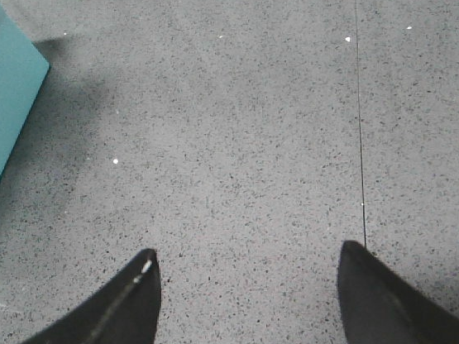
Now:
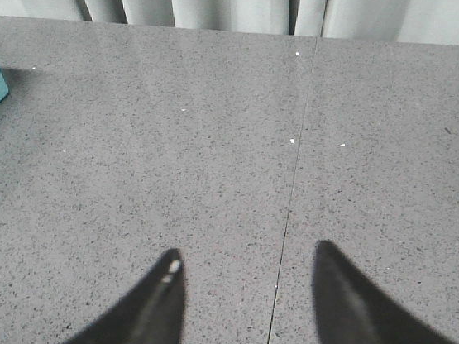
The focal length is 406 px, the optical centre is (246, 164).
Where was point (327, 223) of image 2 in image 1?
[406, 124]
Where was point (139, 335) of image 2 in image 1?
on the gripper
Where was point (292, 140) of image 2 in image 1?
[348, 39]
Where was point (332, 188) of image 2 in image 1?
[405, 83]
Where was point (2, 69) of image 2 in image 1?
[36, 44]
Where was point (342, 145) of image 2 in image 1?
[408, 28]
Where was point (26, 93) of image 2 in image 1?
[65, 62]
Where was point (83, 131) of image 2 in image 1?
[129, 86]
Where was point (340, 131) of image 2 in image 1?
[402, 12]
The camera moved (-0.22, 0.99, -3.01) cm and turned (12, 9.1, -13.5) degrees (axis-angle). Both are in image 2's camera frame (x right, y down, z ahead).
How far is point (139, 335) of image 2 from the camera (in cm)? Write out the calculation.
Same point in image 1: it moves with the camera, so can't triangulate
Depth ≈ 7.1 cm
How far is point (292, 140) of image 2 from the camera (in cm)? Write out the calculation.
Same point in image 1: (348, 39)
Lens distortion: small
With the camera's turn undone = (348, 39) rotated by (-12, -9.1, 13.5) degrees = (294, 147)
Shift in y = 147 - 140 = 7 px, too small to triangulate
Depth ≈ 48.1 cm
